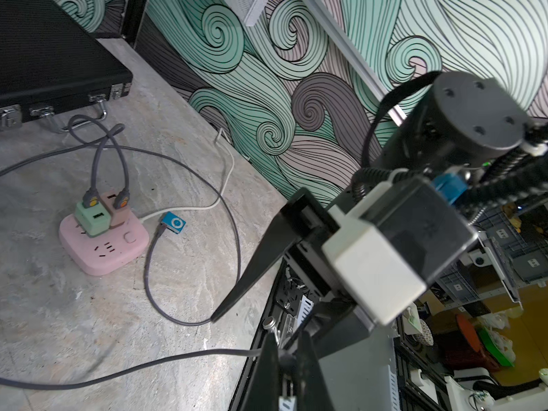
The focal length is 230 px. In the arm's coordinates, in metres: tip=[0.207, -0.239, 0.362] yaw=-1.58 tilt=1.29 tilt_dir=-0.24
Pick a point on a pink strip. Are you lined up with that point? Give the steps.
Pink strip: at (106, 256)
Going straight down, the gripper lands at: (122, 405)
Error right in the image ≈ -0.097 m
Error up in the image ≈ 0.162 m
Image right, in the arm's axes = (cos(yaw), sin(yaw)) = (cos(-1.58), sin(-1.58)) = (-0.009, -1.000)
Image up, in the arm's axes = (-sin(yaw), cos(yaw)) = (1.000, -0.009)
Move = error right × image right + error up × image up = -0.097 × (-0.009, -1.000) + 0.162 × (1.000, -0.009) = (0.163, 0.096) m
Target = tip + move = (0.207, -0.239) + (0.163, 0.096) = (0.370, -0.143) m
Distance to move = √(0.163² + 0.096²) = 0.189 m
Lined up (within 0.02 m)? 0.189 ≥ 0.02, so no
